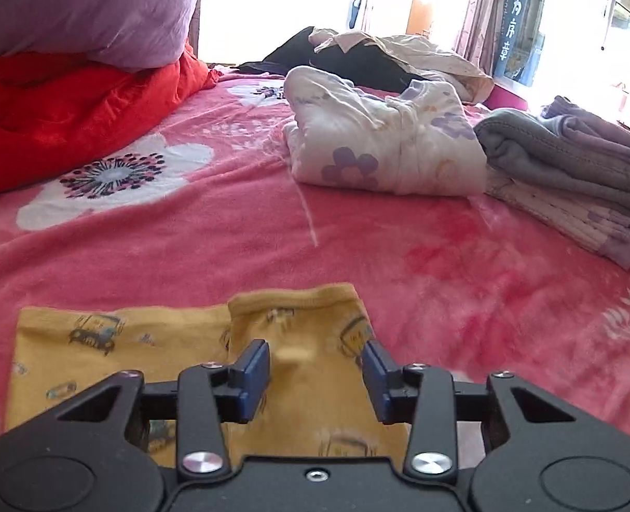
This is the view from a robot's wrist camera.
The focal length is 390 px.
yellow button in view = False
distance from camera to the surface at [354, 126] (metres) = 0.356
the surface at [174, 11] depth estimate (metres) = 0.421
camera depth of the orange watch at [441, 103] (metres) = Orange watch not found
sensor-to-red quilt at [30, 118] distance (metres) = 0.314
